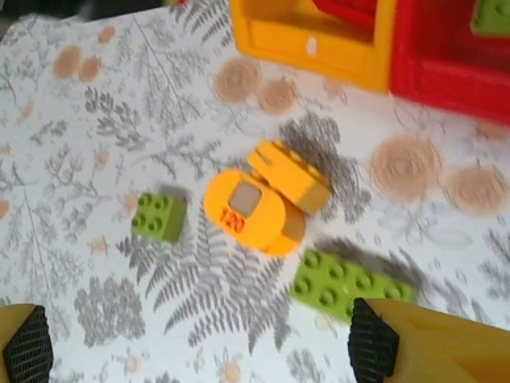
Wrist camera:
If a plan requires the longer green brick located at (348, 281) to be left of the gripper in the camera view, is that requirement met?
no
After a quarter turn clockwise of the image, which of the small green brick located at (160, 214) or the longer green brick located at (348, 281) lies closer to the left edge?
the longer green brick
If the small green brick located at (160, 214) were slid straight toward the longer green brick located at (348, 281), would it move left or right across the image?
right
